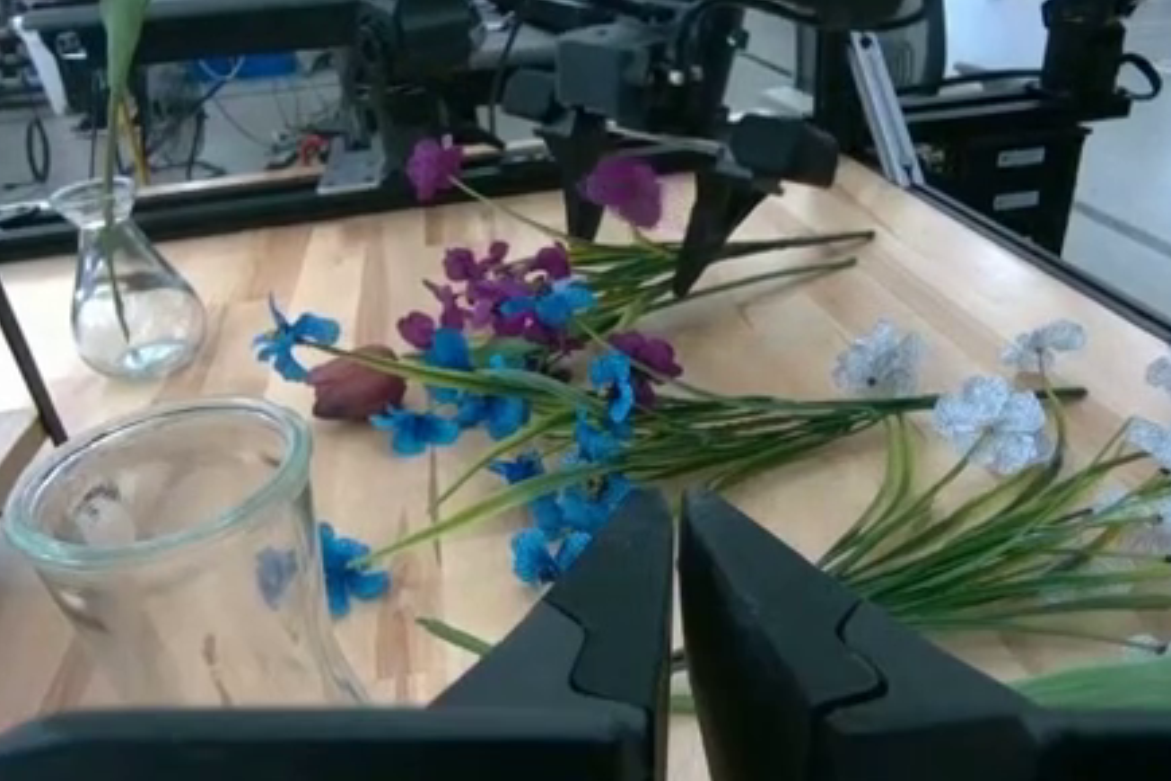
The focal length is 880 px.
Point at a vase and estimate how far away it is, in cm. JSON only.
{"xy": [135, 300], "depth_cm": 49.4}
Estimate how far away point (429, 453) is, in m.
0.424
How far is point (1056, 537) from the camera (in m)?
0.306
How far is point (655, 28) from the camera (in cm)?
41.6
